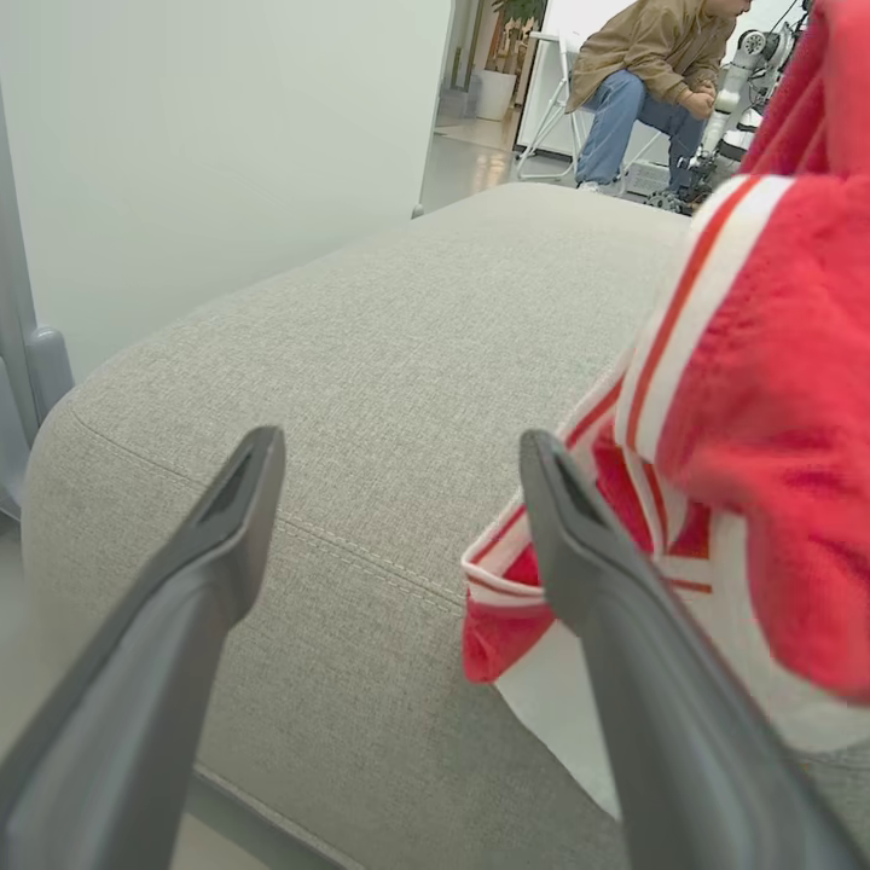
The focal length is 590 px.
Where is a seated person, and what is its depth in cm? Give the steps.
Pixel: (649, 59)
Edge pixels: (570, 95), (715, 95)
Span in the image = 715 − 570 = 145 px
Physical span ≈ 52.0 cm
Distance = focal length × physical span / span in the image = 590 × 52.0 / 145 = 211.6 cm
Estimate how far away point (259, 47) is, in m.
0.717
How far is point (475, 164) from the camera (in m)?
3.308
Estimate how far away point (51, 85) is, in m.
0.520
